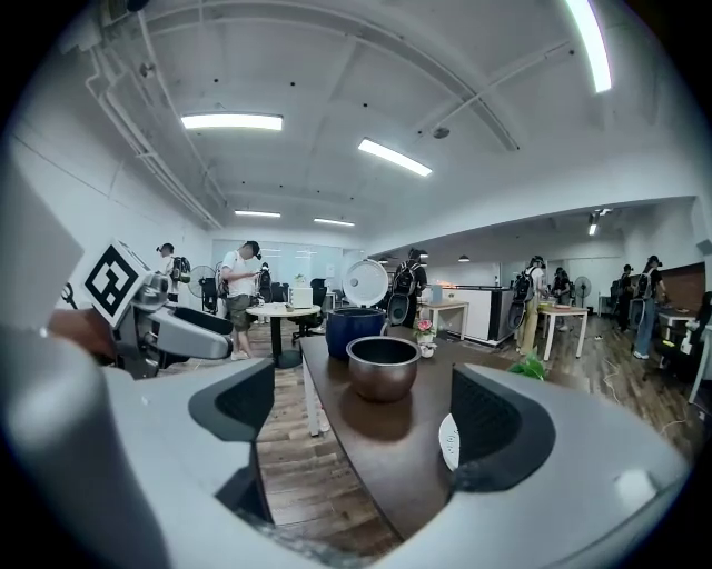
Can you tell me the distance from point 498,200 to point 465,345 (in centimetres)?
256.0

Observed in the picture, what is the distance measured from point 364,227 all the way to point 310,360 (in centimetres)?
612.4

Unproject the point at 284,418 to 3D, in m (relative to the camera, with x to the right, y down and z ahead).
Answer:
(-0.601, 1.098, 1.057)

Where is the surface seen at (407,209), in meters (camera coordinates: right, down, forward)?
(1.332, -1.992, 4.354)

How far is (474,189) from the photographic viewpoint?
2596 millimetres

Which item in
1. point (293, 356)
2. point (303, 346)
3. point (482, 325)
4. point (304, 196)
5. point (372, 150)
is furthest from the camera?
point (304, 196)

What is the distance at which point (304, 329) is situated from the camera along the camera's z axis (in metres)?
2.288

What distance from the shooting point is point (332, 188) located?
435.5 centimetres

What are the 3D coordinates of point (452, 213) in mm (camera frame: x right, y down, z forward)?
(1940, -1415, 3130)

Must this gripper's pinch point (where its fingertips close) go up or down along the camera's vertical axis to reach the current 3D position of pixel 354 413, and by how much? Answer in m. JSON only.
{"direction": "down", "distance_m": 0.291}

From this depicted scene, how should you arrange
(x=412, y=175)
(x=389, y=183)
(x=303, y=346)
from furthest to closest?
(x=389, y=183), (x=412, y=175), (x=303, y=346)

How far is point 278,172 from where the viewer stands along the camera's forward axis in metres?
3.493

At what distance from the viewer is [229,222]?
4.533 m

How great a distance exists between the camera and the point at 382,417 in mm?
356

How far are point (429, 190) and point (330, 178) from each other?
8.128 ft

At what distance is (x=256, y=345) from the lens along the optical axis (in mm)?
2494

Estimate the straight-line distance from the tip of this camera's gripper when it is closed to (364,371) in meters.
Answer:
0.357

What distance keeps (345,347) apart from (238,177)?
16.678 feet

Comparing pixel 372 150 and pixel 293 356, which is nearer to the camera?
pixel 372 150

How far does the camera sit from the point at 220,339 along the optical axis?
0.445 ft

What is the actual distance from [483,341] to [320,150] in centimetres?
473.3

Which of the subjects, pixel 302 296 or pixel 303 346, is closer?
pixel 303 346

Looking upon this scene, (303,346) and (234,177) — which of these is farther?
(234,177)

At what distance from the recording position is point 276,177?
3.675 metres

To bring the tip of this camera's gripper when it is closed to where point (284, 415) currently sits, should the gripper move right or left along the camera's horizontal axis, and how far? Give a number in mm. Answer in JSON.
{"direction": "left", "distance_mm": 608}

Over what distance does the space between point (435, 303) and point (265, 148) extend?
4381mm

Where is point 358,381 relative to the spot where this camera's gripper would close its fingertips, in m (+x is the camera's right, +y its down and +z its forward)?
(0.005, 0.228, 0.322)
